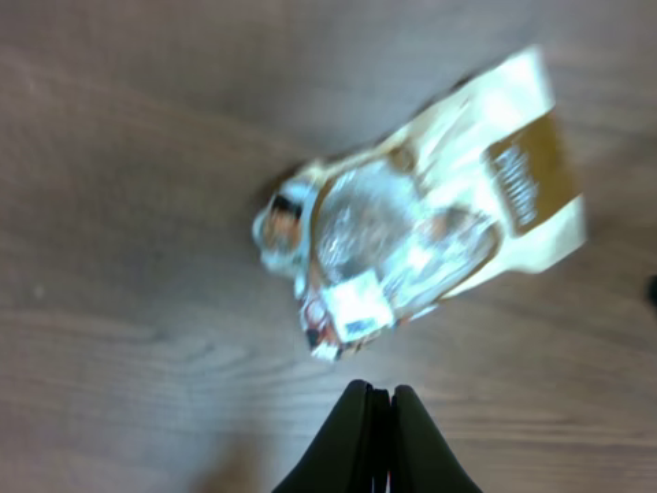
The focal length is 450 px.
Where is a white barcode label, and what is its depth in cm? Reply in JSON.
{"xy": [355, 299], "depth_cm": 29.8}
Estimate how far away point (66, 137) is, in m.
0.277
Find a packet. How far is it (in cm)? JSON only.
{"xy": [403, 219], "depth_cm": 28.6}
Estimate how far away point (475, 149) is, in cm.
28.5
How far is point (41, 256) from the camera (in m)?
0.295
